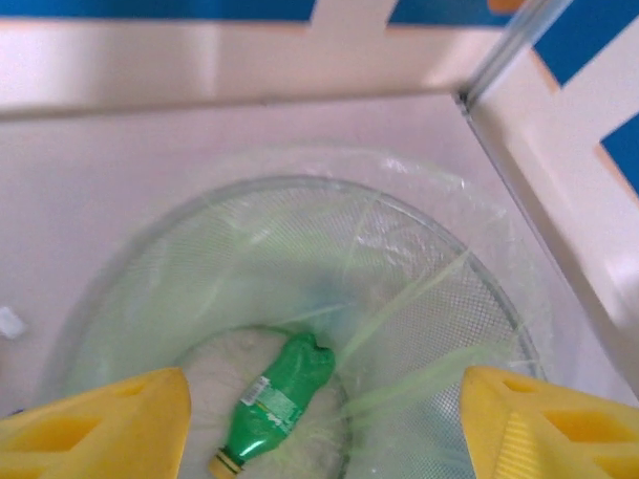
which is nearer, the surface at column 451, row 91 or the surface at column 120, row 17 The surface at column 120, row 17
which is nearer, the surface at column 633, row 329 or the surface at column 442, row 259 The surface at column 442, row 259
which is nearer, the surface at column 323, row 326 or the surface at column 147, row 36 The surface at column 323, row 326
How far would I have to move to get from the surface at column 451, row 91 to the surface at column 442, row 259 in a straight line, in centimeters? About 65.7 cm
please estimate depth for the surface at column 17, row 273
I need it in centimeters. About 44.1 cm
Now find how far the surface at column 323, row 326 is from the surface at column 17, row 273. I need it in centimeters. About 33.6 cm
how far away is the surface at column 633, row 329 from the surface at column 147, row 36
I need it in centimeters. About 83.1 cm
